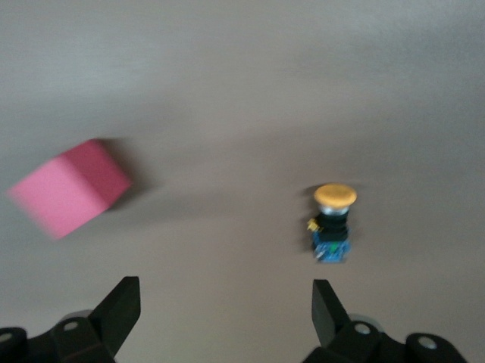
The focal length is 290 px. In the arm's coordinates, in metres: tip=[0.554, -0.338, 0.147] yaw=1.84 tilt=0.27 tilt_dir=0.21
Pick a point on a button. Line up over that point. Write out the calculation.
Button: at (336, 195)
Going straight down, the gripper lands at: (237, 191)
Gap right in the picture ≈ 0.098 m
Gap up in the picture ≈ 0.004 m
Picture right, in the arm's axes = (cos(yaw), sin(yaw)) = (cos(1.84), sin(1.84)) = (-0.266, 0.964)
Picture up, in the arm's axes = (-sin(yaw), cos(yaw)) = (-0.964, -0.266)
Move = gap right × picture right + gap up × picture up = 0.098 × (-0.266, 0.964) + 0.004 × (-0.964, -0.266) = (-0.030, 0.093) m
New position = tip + move = (0.554, -0.338) + (-0.030, 0.093) = (0.524, -0.245) m
Distance to move = √((-0.030)² + 0.093²) = 0.098 m
Already lined up (within 0.02 m)? 0.098 ≥ 0.02, so no
